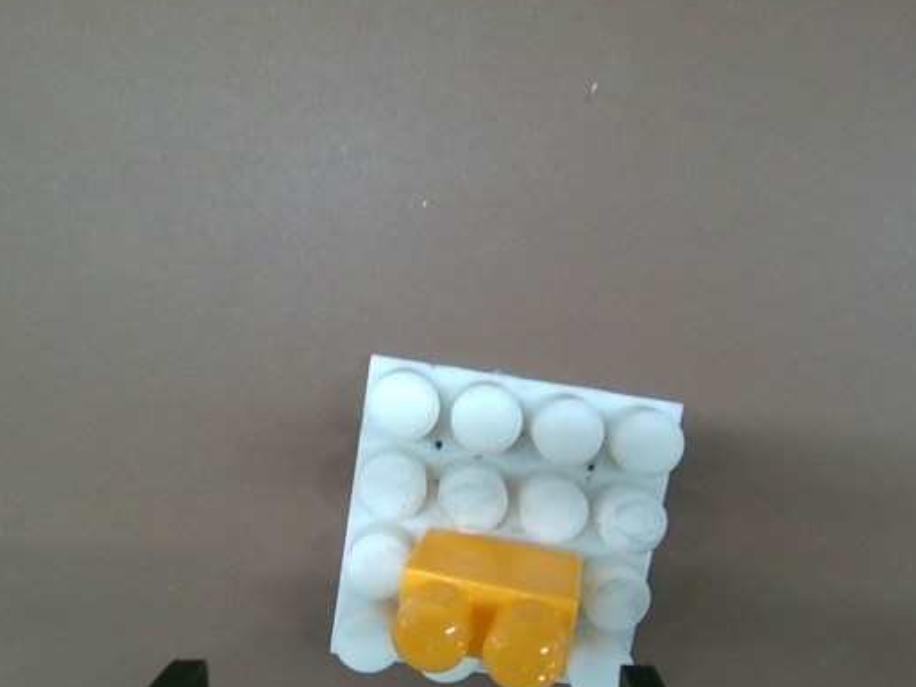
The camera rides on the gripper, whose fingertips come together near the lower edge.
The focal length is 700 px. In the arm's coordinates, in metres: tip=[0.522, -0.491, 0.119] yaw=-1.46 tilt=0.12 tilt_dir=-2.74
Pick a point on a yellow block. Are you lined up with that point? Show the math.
Yellow block: pixel (480, 596)
Going straight down, the gripper lands at: (424, 508)
Error right in the picture ≈ 0.020 m
Error up in the picture ≈ -0.018 m
Picture right, in the arm's axes = (cos(yaw), sin(yaw)) = (cos(-1.46), sin(-1.46)) = (0.111, -0.994)
Picture up, in the arm's axes = (-sin(yaw), cos(yaw)) = (0.994, 0.111)
Move = error right × picture right + error up × picture up = 0.020 × (0.111, -0.994) + (-0.018) × (0.994, 0.111) = (-0.016, -0.022) m
Target = tip + move = (0.522, -0.491) + (-0.016, -0.022) = (0.506, -0.513) m
Distance to move = √((-0.016)² + (-0.022)²) = 0.027 m
Lined up (within 0.02 m)? 0.027 ≥ 0.02, so no
